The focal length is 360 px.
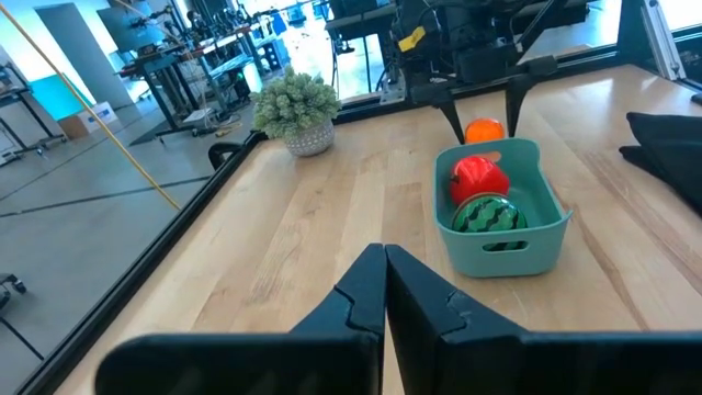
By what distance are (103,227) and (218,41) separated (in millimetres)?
2458

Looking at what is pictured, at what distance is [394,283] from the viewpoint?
3.39 inches

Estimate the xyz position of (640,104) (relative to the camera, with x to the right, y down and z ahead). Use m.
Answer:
(0.394, -0.133, 0.484)

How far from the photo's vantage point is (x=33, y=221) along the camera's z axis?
3125mm

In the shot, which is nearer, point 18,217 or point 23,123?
point 18,217

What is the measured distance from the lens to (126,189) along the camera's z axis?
10.374ft

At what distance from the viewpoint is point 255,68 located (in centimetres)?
447.5

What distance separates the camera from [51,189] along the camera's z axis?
379.4 cm

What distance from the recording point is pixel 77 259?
2.299m

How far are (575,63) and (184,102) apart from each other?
13.929ft

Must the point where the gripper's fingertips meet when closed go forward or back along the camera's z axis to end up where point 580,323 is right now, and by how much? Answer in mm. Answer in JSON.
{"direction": "forward", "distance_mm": 142}

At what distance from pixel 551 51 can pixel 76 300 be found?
95.05 inches

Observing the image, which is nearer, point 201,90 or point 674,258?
point 674,258

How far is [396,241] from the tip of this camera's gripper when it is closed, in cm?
27.5

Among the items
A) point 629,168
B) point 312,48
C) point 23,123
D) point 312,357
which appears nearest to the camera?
point 312,357

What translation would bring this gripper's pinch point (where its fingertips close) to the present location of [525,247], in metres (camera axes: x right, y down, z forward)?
(0.126, 0.018, 0.170)

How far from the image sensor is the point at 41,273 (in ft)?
7.442

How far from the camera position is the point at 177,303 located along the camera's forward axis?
1.278 ft

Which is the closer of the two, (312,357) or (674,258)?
(312,357)

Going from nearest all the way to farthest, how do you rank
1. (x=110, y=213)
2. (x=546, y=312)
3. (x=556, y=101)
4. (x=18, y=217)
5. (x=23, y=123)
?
1. (x=546, y=312)
2. (x=556, y=101)
3. (x=110, y=213)
4. (x=18, y=217)
5. (x=23, y=123)

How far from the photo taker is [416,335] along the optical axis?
2.82 inches

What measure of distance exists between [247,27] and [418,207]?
14.722 feet

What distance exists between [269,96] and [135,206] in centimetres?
272.6

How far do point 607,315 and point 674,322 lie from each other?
0.037 m

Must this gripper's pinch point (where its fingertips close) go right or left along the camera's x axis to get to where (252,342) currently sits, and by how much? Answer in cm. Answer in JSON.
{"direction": "left", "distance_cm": 2.0}

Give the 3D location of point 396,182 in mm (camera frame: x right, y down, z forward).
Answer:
(58, -25, 482)

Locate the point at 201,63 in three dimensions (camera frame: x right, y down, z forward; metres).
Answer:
(-1.631, -1.475, 3.774)
